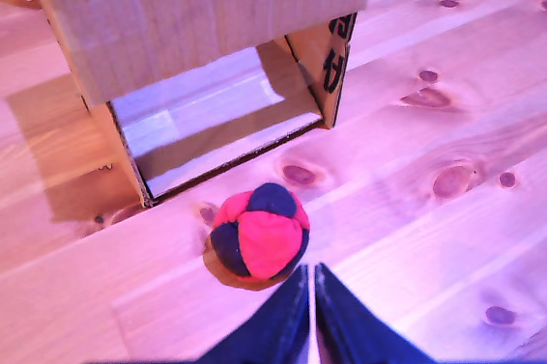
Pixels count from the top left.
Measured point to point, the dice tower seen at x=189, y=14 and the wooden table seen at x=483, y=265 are 22.4 cm apart.
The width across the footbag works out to 5.7 cm.
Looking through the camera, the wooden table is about 27.6 cm away.
